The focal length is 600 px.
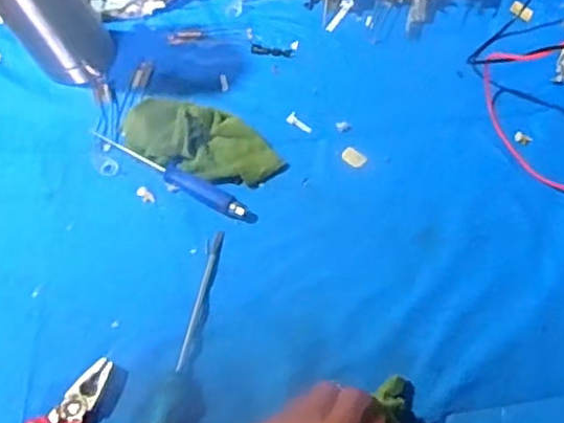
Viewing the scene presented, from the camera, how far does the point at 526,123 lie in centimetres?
61.7

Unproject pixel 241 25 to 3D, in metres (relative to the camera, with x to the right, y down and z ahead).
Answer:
(-0.037, -0.207, 0.751)

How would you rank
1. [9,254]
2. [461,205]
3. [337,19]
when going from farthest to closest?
[337,19], [9,254], [461,205]

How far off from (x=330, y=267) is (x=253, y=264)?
7.3cm

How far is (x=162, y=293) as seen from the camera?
596 mm

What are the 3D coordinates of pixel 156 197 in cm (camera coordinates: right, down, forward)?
(-11.6, -1.0, 65.2)

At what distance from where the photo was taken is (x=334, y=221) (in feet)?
1.96

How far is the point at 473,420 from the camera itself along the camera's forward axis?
0.48 meters

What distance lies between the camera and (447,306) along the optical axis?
0.54 metres

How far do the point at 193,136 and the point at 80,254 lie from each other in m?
0.16

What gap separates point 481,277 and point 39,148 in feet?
1.52

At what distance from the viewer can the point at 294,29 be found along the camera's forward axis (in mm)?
735

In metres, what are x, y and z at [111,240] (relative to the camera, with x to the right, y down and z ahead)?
(-0.155, 0.032, 0.639)

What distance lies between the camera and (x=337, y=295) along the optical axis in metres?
0.56

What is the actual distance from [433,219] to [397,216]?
1.42 inches

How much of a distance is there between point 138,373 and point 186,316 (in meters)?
0.06

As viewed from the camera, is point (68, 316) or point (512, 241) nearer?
point (512, 241)

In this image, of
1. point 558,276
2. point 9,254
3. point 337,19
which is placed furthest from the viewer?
point 337,19

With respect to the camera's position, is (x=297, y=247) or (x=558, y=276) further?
(x=297, y=247)

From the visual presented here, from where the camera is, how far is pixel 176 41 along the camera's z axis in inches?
29.77

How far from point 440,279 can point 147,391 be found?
10.87 inches

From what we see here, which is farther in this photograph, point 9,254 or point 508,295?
point 9,254

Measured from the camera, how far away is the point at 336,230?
0.59 m
